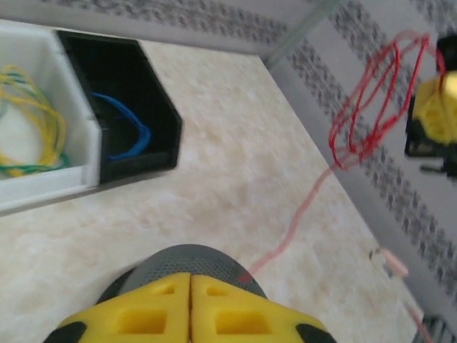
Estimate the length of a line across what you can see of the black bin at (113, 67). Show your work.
Real span ≈ 18.1 cm
Edges: (107, 37), (147, 172)
Span in the image = √((147 − 107)² + (172 − 37)²) = 141 px
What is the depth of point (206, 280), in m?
0.09
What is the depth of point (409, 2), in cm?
65.4
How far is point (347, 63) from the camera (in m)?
0.76
